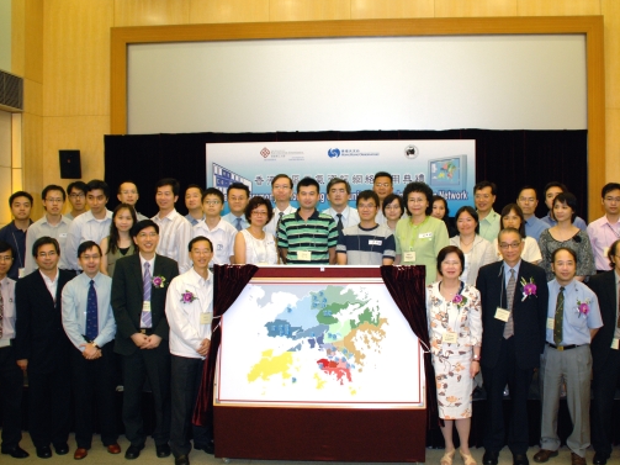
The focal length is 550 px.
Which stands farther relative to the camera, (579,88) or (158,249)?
(579,88)

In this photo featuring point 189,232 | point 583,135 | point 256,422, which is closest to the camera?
point 256,422

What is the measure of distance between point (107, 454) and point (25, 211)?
7.75 feet

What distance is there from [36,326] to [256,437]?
1664mm

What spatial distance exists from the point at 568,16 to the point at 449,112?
1903 millimetres

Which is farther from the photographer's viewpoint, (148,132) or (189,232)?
(148,132)

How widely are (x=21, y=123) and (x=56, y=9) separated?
1.69 meters

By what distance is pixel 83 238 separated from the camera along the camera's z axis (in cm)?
478

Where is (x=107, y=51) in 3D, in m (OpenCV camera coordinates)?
(-2.73, -2.45, 7.46)

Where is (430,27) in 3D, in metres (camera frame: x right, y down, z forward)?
(1.55, -2.63, 6.99)

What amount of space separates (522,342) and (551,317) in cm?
28

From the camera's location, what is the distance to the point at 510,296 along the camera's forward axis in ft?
11.4

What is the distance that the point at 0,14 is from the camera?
6746 mm

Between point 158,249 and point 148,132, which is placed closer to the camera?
point 158,249

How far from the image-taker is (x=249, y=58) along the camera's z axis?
7290mm

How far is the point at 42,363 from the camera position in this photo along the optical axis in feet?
12.2

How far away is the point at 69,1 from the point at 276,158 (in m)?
3.59

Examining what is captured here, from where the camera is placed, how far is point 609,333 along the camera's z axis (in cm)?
348

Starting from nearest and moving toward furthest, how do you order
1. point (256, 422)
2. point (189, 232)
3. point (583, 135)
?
point (256, 422) < point (189, 232) < point (583, 135)

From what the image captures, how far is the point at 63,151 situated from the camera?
734 centimetres

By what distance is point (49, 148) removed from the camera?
7610 millimetres

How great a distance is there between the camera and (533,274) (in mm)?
3451

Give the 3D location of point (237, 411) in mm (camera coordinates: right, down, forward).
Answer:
(-460, 1132, 3481)
